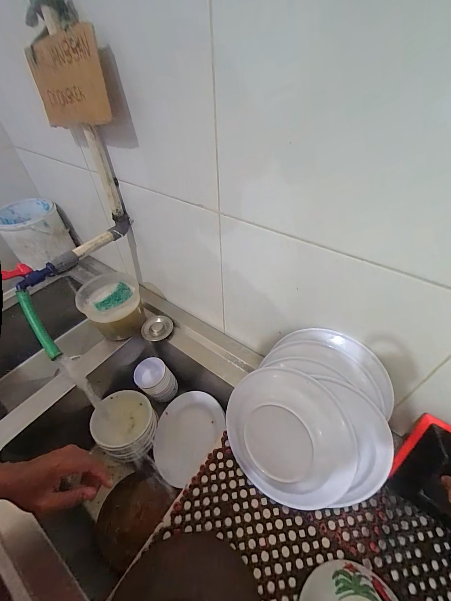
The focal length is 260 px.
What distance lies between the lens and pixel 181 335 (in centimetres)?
70.4

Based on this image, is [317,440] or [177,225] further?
[177,225]

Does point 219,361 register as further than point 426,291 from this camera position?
Yes

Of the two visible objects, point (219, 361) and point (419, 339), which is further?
point (219, 361)

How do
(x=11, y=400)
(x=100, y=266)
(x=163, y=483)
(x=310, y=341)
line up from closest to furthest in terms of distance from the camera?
1. (x=310, y=341)
2. (x=11, y=400)
3. (x=163, y=483)
4. (x=100, y=266)

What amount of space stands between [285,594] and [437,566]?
0.791 ft

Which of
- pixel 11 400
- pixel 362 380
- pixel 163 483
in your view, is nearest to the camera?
pixel 362 380

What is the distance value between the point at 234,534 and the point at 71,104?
2.588 feet

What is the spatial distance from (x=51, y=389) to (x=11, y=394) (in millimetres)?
71

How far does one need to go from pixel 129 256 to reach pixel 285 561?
837 millimetres

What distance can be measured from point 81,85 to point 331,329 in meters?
0.57

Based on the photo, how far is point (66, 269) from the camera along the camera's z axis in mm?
887

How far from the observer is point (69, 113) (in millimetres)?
481

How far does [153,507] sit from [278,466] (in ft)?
1.39

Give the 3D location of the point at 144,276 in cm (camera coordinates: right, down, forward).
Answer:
(-24.2, -7.0, 77.9)

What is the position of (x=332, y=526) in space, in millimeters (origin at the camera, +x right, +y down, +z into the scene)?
(178, 376, 433)

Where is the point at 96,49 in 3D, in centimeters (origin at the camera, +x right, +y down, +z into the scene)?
(-18.3, -35.6, 37.0)

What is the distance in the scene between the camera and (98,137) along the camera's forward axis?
1.664 feet

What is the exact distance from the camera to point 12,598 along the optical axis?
1.257 ft

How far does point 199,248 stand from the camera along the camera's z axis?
0.59 metres

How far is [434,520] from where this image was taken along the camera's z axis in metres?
0.44

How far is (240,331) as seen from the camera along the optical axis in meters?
0.66

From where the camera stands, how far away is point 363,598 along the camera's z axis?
1.121 ft
